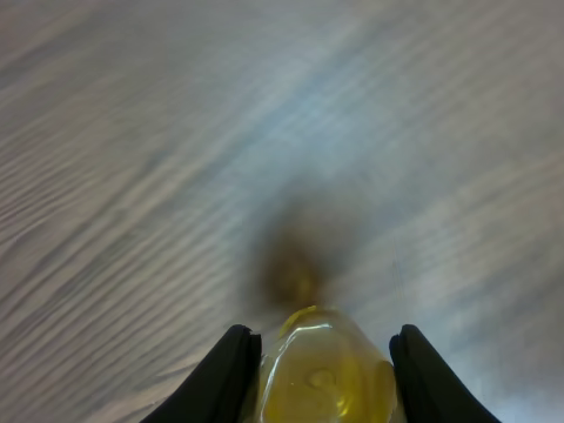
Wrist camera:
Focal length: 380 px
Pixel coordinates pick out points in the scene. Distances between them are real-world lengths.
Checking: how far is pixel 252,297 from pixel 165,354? 6.7 centimetres
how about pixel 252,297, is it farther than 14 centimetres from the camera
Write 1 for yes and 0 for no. 1
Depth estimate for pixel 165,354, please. 25.1 centimetres
